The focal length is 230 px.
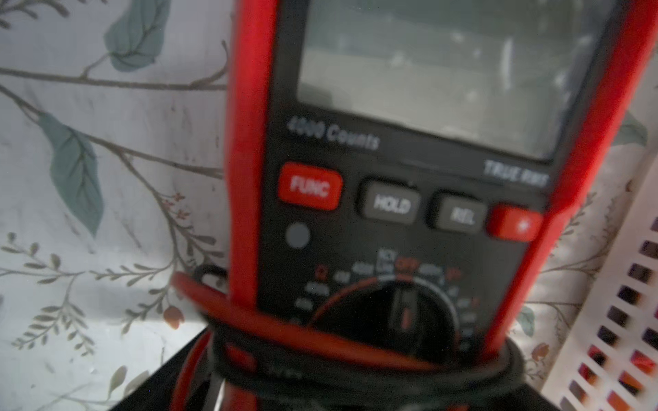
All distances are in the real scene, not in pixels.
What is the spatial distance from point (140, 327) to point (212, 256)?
0.045m

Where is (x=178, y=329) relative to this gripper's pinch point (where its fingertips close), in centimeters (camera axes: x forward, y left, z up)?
(0.7, 6.7, -0.1)

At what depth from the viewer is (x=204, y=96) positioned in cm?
8.1

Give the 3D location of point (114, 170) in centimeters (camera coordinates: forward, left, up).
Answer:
(8.3, 7.7, 1.2)

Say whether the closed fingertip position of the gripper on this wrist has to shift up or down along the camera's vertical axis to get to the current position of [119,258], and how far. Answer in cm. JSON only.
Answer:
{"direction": "up", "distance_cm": 3.1}

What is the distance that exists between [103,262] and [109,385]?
0.058 meters

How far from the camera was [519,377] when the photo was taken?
55mm

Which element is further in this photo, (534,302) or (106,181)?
(534,302)

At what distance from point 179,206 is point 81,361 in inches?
3.17

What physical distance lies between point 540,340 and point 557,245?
0.056 meters

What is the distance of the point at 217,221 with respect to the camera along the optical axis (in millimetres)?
92

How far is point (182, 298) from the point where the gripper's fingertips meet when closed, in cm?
6.4

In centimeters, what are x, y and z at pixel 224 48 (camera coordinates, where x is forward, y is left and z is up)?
(7.8, 3.5, 5.0)

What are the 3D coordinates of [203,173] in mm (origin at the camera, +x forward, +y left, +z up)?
(87, 47, 11)

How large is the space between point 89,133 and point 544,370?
249 mm

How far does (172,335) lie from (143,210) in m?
0.054

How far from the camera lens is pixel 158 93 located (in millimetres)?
79

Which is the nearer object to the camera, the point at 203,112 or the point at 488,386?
the point at 488,386

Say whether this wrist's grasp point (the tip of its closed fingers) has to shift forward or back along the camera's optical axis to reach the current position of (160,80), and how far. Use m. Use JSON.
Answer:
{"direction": "back", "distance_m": 0.017}

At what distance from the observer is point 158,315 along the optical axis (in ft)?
0.325

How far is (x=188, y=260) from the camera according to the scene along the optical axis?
0.311ft

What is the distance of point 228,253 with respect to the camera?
0.316 ft

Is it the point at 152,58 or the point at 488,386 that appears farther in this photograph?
the point at 152,58

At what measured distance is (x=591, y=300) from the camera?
0.119 metres

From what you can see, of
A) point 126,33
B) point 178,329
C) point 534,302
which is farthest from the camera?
point 534,302

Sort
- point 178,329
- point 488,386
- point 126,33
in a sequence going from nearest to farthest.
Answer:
point 488,386 → point 126,33 → point 178,329

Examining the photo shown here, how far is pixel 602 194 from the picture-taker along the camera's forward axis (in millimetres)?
112
